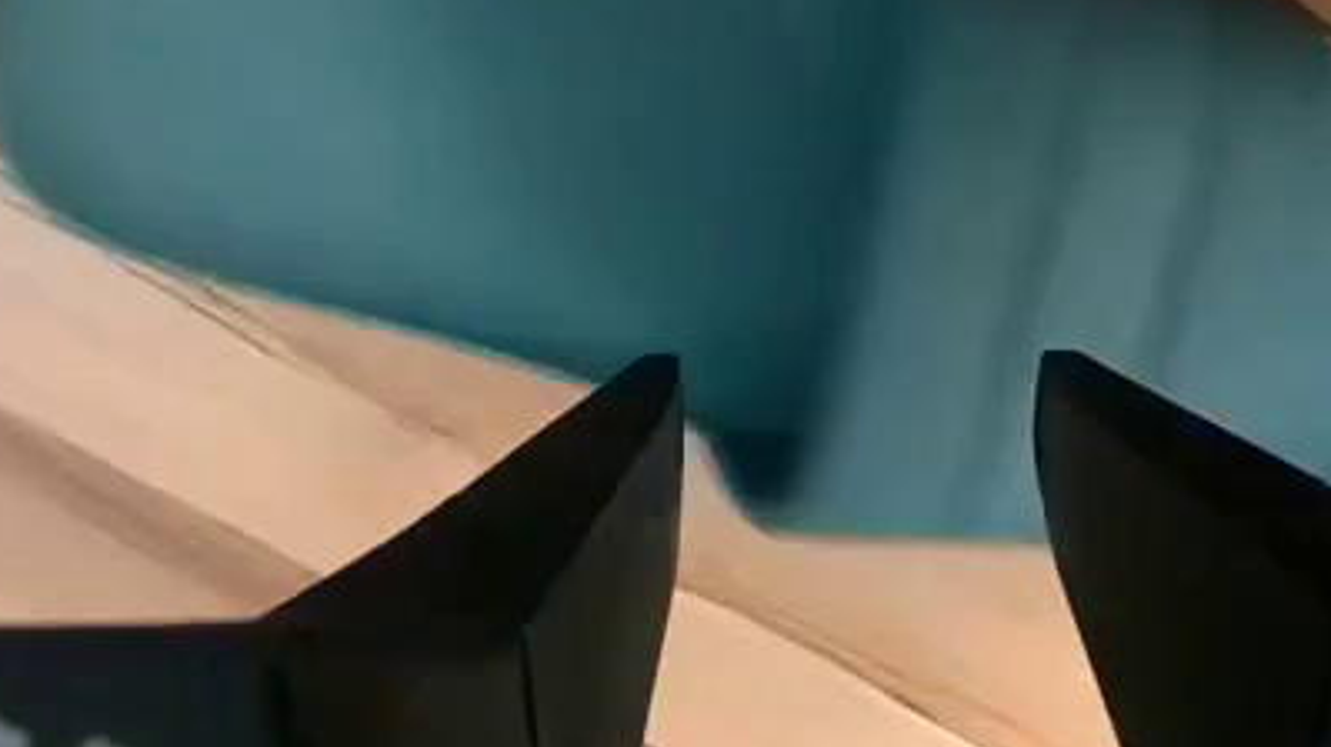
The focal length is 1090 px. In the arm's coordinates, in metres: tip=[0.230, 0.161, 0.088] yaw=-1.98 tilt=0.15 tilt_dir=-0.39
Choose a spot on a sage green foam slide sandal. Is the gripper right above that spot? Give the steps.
Sage green foam slide sandal: at (752, 181)
Going straight down, the gripper lands at: (829, 208)
Error right in the image ~ -0.014 m
Error up in the image ~ 0.005 m
Image right, in the arm's axes = (cos(yaw), sin(yaw)) = (cos(-1.98), sin(-1.98)) = (-0.398, -0.917)
Image up, in the arm's axes = (-sin(yaw), cos(yaw)) = (0.917, -0.398)
Move = error right * image right + error up * image up = -0.014 * (-0.398, -0.917) + 0.005 * (0.917, -0.398) = (0.010, 0.011) m
New position = tip + move = (0.230, 0.161) + (0.010, 0.011) = (0.240, 0.172) m
Length of the move = sqrt(0.010**2 + 0.011**2) = 0.015 m
Lined up (within 0.02 m)? 0.015 < 0.02, so yes
